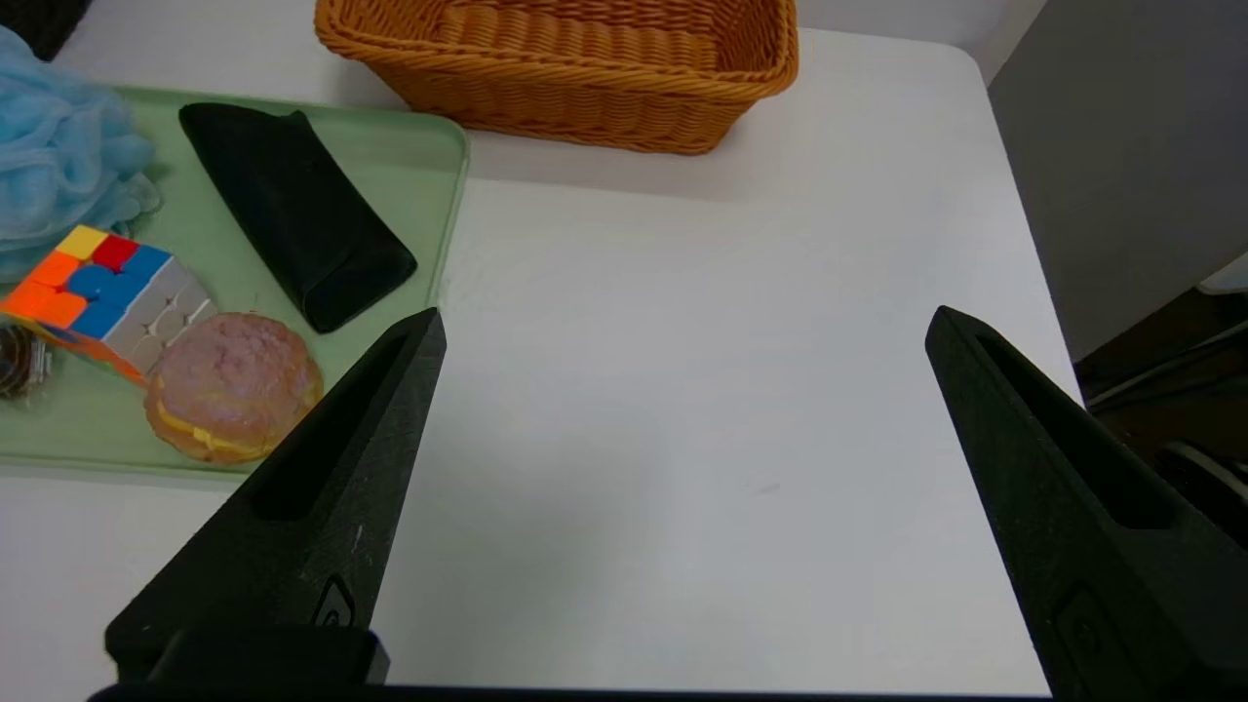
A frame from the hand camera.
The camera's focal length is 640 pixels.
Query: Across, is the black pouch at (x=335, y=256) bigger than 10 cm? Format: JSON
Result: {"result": false}
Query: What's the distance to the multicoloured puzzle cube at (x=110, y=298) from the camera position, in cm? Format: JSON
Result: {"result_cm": 30.4}
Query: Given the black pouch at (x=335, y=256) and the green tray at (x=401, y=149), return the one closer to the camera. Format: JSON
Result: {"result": "black pouch"}
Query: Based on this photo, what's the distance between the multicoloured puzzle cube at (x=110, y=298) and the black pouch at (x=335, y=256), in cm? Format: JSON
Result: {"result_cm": 10.4}
